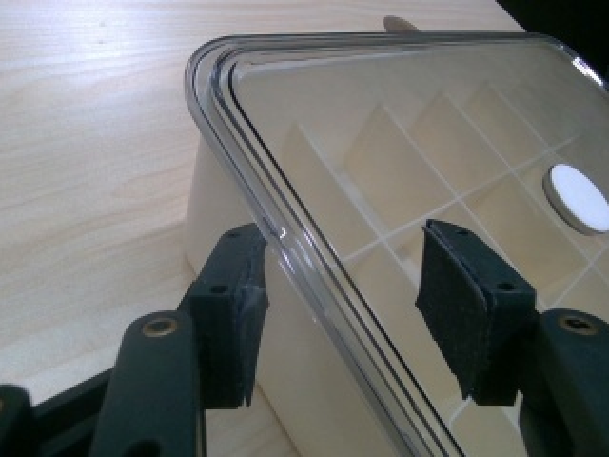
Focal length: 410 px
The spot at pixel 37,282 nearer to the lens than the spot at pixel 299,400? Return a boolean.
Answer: False
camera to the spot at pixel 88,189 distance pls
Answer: Close to 180 mm.
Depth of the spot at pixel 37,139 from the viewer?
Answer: It's about 181 mm away.
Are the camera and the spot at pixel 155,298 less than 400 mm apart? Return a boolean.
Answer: True
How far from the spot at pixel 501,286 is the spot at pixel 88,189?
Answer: Around 169 mm, point to point.
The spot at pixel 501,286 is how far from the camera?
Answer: Close to 74 mm.
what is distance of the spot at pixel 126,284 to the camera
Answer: About 166 mm from the camera.
